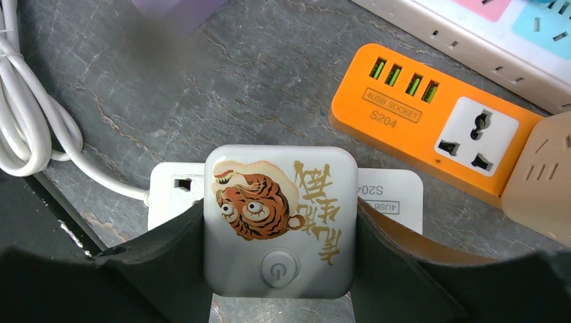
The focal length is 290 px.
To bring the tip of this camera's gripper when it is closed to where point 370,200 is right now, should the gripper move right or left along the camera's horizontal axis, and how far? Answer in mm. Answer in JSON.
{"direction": "right", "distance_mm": 49}

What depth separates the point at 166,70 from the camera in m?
0.210

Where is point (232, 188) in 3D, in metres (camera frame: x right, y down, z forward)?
(-0.018, 0.009, 0.104)

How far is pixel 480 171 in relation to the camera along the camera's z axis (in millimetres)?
155

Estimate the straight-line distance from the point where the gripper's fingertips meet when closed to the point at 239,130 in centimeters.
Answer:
7.2

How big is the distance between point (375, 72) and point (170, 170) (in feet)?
0.437

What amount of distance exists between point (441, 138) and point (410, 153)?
18 mm

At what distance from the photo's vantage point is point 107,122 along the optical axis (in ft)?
0.700

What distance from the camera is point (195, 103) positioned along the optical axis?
0.206 m

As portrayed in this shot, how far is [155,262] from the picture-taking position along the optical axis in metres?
0.066

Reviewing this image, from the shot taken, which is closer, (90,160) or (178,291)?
(178,291)

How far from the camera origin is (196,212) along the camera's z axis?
108mm

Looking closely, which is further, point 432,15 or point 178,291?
point 432,15

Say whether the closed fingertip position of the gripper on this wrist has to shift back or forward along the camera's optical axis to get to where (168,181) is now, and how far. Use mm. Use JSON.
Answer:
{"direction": "forward", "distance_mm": 25}

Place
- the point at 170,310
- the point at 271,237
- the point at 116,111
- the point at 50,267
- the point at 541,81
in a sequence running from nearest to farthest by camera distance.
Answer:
the point at 50,267 < the point at 170,310 < the point at 271,237 < the point at 541,81 < the point at 116,111

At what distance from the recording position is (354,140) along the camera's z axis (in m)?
0.193

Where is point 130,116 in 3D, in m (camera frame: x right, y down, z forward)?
(-0.112, -0.034, 0.211)

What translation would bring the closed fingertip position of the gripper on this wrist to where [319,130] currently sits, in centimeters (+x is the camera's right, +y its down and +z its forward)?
(2.5, -3.8, 4.6)

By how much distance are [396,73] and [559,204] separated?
9.5 centimetres

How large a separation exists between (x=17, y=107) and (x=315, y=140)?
19.9 centimetres

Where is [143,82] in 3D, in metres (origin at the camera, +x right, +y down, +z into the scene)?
(-0.103, -0.059, 0.211)

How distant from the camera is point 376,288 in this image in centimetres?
8.4

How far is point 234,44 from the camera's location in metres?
0.205

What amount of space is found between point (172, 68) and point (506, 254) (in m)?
0.254

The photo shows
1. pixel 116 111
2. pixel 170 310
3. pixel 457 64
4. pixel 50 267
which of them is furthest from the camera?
pixel 116 111

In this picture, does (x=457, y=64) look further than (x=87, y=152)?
No

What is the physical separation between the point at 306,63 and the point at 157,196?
0.129 meters
